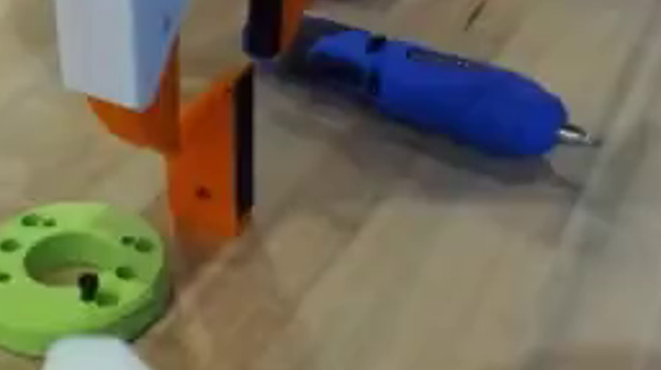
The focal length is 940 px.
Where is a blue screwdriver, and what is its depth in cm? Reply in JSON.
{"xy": [471, 101], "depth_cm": 50.8}
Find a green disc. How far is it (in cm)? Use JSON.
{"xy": [55, 291], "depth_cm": 39.8}
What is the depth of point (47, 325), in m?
0.383
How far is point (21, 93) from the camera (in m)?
0.568
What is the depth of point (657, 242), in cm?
47.1
